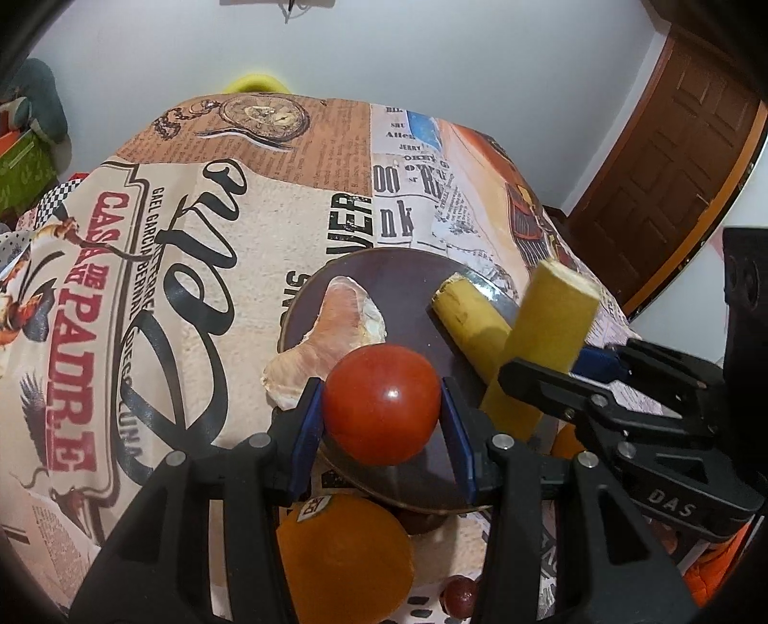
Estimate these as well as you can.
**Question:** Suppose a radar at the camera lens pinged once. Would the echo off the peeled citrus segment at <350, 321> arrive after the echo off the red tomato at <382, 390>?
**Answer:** Yes

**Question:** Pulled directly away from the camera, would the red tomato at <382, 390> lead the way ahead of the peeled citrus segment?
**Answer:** No

